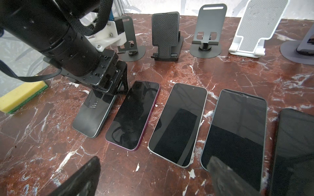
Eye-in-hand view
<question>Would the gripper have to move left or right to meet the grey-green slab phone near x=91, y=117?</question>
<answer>Left</answer>
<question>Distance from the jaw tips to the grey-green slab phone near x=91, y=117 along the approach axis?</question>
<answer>13.4 cm</answer>
